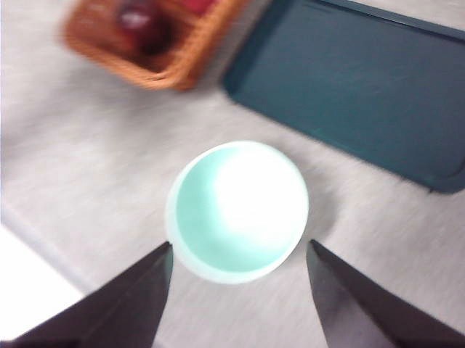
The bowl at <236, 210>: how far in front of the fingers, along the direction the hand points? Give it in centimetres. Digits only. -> 18.3
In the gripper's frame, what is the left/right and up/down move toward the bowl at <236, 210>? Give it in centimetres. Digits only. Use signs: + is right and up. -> (-0.2, -7.9)
